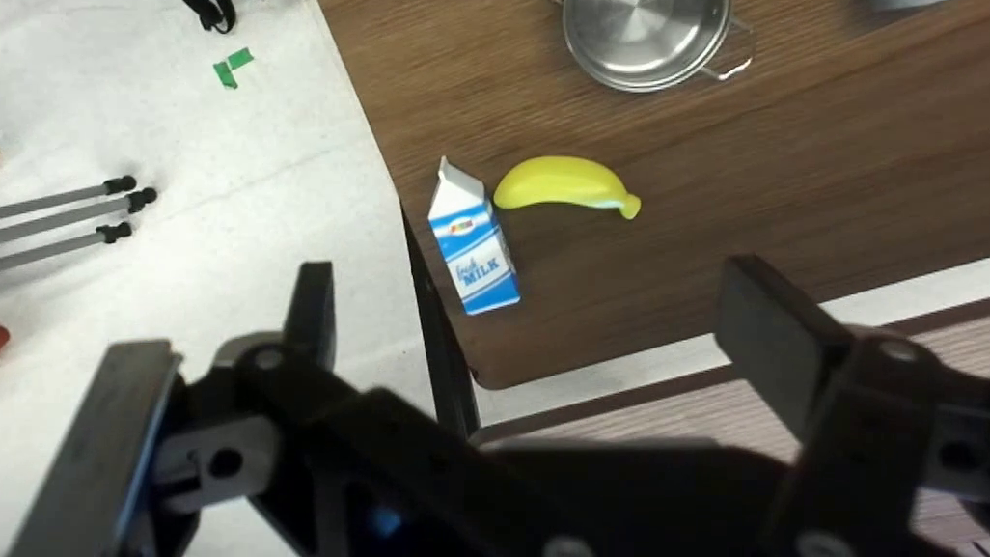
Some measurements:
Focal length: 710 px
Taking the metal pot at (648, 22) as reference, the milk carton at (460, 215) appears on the left side in the photo.
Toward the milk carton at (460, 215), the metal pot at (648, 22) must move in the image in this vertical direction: down.
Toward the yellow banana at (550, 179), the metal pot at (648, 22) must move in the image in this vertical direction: down.
